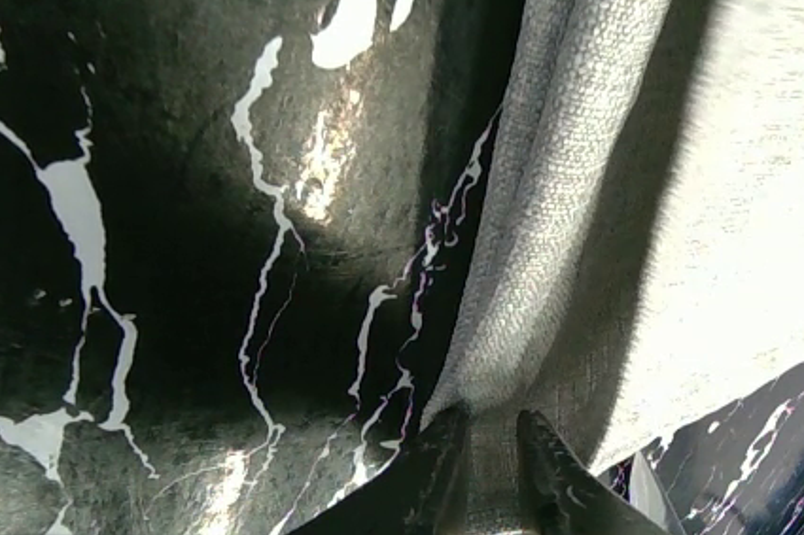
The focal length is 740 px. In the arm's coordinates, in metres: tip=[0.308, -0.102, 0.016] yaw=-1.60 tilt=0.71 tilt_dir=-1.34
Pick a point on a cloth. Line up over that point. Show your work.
Cloth: pixel (774, 69)
Going straight down, the gripper lands at: (479, 416)
Error right in the image ≈ 0.076 m
Error up in the image ≈ 0.056 m
Image right, in the arm's axes = (cos(yaw), sin(yaw)) = (cos(-1.60), sin(-1.60)) = (-0.029, -1.000)
Image up, in the arm's axes = (-sin(yaw), cos(yaw)) = (1.000, -0.029)
Move = error right · image right + error up · image up = 0.076 · (-0.029, -1.000) + 0.056 · (1.000, -0.029) = (0.054, -0.078) m
Goal = tip + move = (0.308, -0.102) + (0.054, -0.078) = (0.362, -0.180) m
Distance to move = √(0.054² + (-0.078)²) = 0.095 m
Lined up before the move (within 0.02 m)? 0.095 ≥ 0.02, so no
